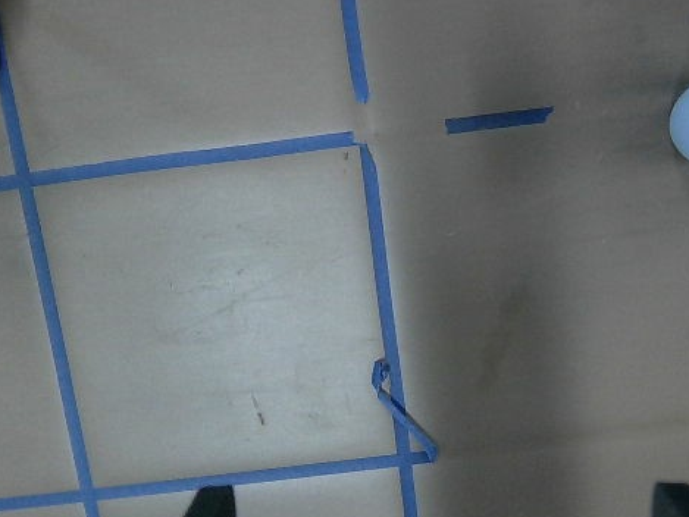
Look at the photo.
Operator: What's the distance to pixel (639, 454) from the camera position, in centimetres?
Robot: It's about 49 cm away.
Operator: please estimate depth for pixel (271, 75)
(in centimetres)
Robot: Close to 46 cm.
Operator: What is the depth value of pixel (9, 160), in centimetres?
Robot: Roughly 49 cm.
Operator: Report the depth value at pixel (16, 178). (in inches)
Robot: I'd say 19 in.
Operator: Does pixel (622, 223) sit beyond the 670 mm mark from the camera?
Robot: no
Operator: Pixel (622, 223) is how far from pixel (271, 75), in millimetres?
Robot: I'd say 263 mm.
